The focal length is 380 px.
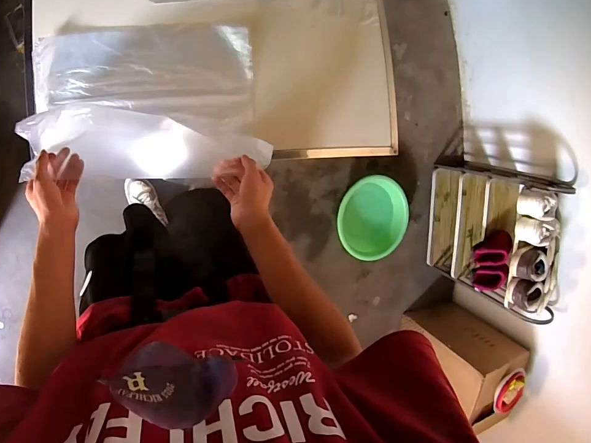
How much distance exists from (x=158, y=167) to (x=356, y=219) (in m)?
0.908

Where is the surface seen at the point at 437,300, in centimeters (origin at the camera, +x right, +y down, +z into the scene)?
(68.7, 35.6, 167.0)

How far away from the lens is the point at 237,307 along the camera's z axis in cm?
40.9

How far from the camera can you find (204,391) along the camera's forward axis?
0.282m

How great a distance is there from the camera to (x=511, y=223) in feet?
4.467

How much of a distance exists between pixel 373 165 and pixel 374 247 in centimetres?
33.8

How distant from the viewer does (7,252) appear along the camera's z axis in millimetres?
1082

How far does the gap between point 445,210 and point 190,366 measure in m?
1.540

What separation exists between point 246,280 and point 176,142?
0.936 feet

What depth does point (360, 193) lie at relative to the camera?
1.444 metres

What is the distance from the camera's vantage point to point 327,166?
1.419 m

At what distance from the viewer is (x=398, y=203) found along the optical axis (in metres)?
1.470

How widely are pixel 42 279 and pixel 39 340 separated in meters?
0.081

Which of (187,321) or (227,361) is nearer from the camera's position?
(227,361)

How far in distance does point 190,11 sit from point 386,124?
0.494 metres

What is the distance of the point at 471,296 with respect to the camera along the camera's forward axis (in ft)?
4.872

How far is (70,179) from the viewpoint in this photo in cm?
48.6

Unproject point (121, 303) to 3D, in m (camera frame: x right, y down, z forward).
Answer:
(-0.221, 0.106, 0.438)

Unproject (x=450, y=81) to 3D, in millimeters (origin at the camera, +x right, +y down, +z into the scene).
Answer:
(736, -615, 1531)
